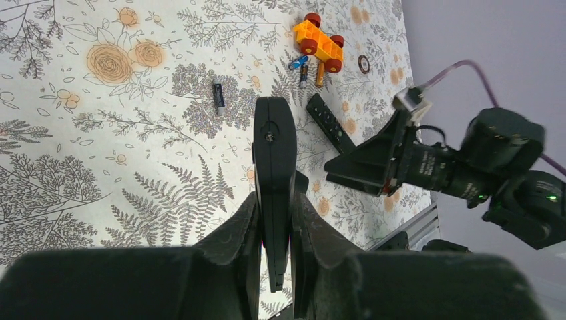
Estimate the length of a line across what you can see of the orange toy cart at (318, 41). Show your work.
Actual span ≈ 9.7 cm
Edge pixels: (299, 24), (342, 63)
Span in the image = √((342 - 299)² + (63 - 24)²) = 58 px
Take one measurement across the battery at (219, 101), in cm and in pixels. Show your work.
Actual span ≈ 4.7 cm
Edge pixels: (215, 78), (222, 115)
Span in the image = √((222 - 215)² + (115 - 78)²) = 38 px
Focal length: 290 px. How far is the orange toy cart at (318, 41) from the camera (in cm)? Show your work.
Distance = focal length × actual span / span in the image = 290 × 9.7 / 58 = 48.5 cm
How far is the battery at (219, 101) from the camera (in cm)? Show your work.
Distance = focal length × actual span / span in the image = 290 × 4.7 / 38 = 35.9 cm
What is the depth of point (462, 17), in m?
0.69
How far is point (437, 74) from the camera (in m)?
0.75
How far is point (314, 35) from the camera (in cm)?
46.4
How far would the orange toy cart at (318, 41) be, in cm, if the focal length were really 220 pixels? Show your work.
Distance = focal length × actual span / span in the image = 220 × 9.7 / 58 = 36.8 cm
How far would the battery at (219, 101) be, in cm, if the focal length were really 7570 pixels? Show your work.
Distance = focal length × actual span / span in the image = 7570 × 4.7 / 38 = 936.3 cm
